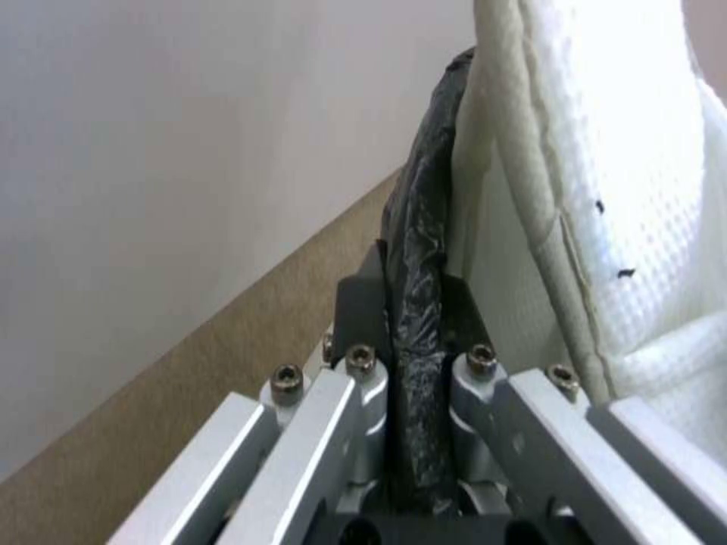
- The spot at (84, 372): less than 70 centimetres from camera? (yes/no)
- yes
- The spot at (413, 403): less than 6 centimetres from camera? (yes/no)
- no
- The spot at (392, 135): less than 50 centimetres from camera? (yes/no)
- no
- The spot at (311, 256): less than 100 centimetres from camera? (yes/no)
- yes
